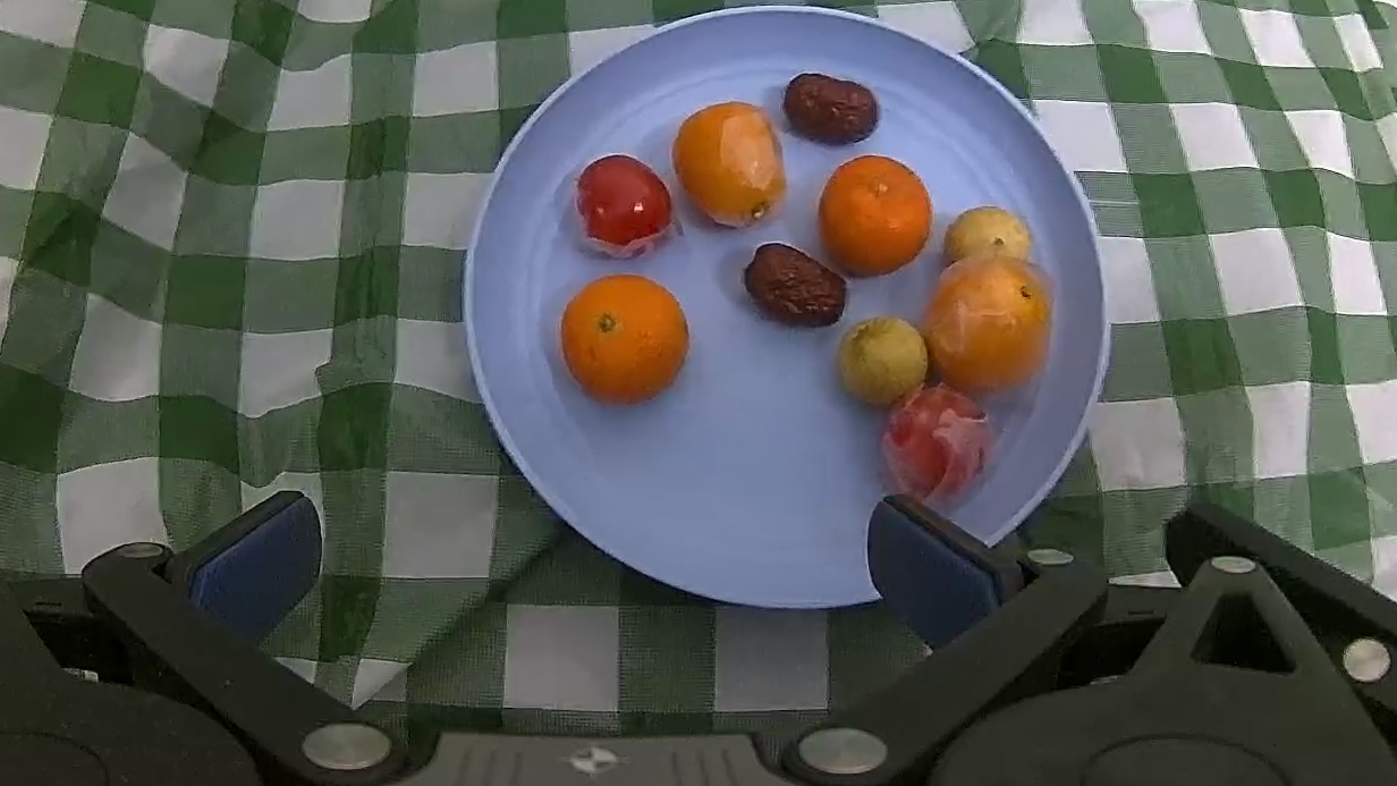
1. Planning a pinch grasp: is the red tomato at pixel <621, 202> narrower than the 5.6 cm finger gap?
Yes
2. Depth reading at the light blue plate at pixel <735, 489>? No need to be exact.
24 cm
